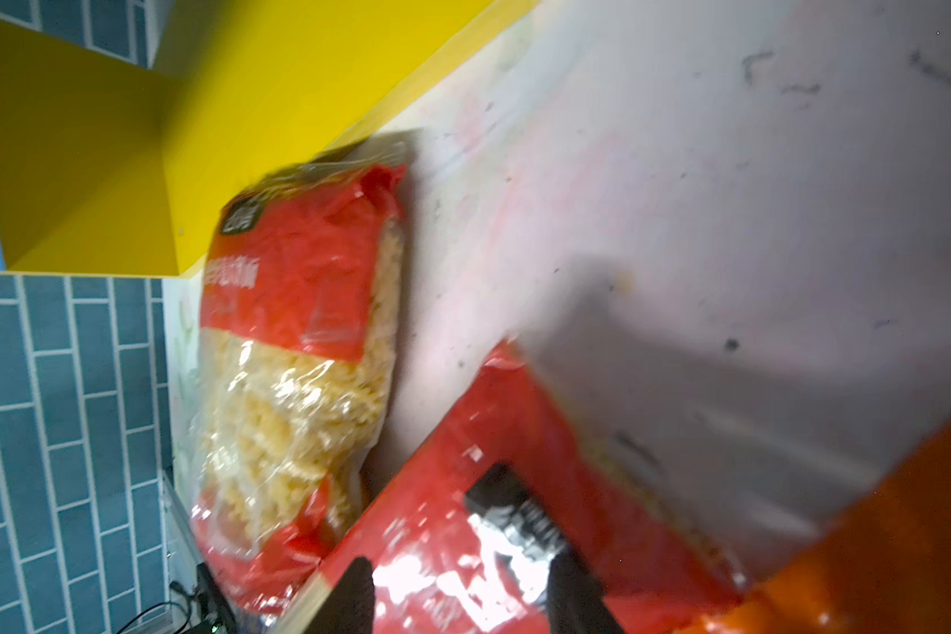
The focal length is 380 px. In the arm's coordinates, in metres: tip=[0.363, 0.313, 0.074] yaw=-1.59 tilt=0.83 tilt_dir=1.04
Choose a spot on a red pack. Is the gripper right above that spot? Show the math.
Red pack: at (417, 548)
Where the gripper would land: (498, 540)
Error right in the image ≈ -0.027 m
Error up in the image ≈ -0.010 m
Image right, in the arm's axes = (cos(yaw), sin(yaw)) = (cos(-1.59), sin(-1.59)) = (-0.019, -1.000)
Image up, in the arm's axes = (-sin(yaw), cos(yaw)) = (1.000, -0.019)
Move = error right * image right + error up * image up = -0.027 * (-0.019, -1.000) + (-0.010) * (1.000, -0.019) = (-0.009, 0.027) m
Goal = tip + move = (0.363, 0.313) + (-0.009, 0.027) = (0.354, 0.340) m
Length of the move = sqrt((-0.009)^2 + 0.027^2) = 0.028 m
Lined up (within 0.02 m)? 0.028 >= 0.02, so no
